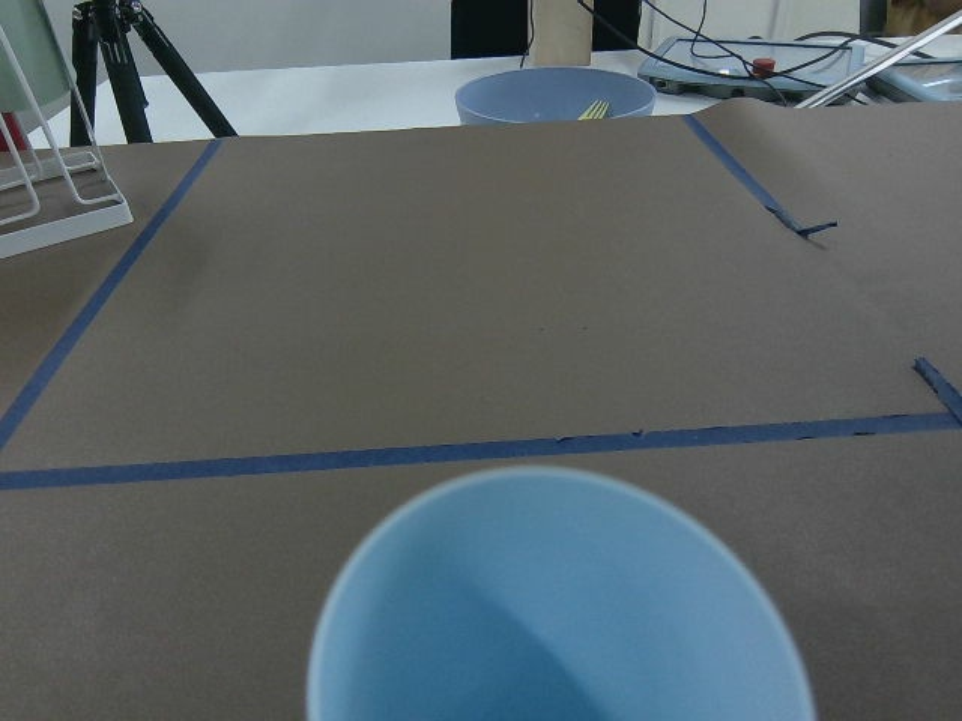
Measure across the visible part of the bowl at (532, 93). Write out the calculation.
Physical size ≈ 19.7 cm
Edge pixels: (455, 97), (654, 91)
Size in the image = sqrt((654 - 455)^2 + (97 - 91)^2) = 199 px
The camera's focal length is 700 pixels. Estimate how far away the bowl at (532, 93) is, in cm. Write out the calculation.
Distance = focal length * physical size / size in the image = 700 * 19.7 / 199 = 69.3 cm
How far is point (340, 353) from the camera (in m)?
0.335
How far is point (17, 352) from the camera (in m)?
0.347
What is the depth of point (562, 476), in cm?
16.3
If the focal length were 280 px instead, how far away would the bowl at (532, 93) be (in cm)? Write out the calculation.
Distance = focal length * physical size / size in the image = 280 * 19.7 / 199 = 27.7 cm
